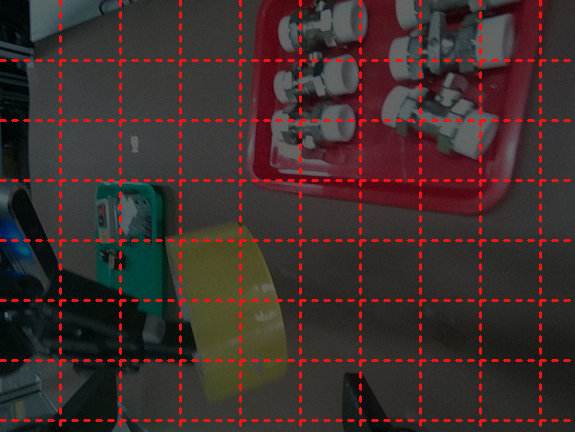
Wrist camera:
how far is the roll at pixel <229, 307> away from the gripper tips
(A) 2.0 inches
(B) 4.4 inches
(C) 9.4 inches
(B)
